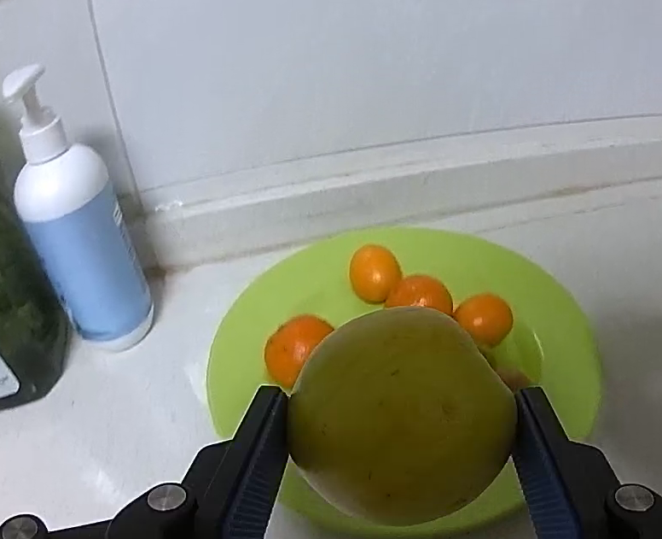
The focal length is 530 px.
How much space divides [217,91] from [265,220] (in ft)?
0.334

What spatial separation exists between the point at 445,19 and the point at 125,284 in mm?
274

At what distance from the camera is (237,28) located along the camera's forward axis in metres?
0.308

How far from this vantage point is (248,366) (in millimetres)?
292

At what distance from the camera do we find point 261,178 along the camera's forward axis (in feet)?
1.244

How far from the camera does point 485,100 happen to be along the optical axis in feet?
1.225

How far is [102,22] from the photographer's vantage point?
0.284m

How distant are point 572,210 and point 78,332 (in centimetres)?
39.2

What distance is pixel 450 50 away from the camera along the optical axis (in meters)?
0.343

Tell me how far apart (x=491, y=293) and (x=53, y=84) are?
0.312m

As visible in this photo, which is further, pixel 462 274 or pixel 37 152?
pixel 462 274

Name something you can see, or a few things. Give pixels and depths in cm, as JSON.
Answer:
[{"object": "white-blue pump bottle", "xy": [82, 231], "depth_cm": 27.0}, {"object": "large yellow-green fruit", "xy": [402, 411], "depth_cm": 9.3}, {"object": "green plate", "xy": [564, 325], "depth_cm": 28.6}]

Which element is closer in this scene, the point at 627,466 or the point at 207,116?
the point at 627,466

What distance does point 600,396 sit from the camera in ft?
0.791

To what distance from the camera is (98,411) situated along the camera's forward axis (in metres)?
0.294

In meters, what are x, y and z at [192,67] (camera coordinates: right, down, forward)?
(-0.093, -0.130, 0.317)

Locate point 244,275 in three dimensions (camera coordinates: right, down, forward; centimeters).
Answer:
(-6.4, 0.4, 38.0)

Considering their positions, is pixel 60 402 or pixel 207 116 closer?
pixel 60 402
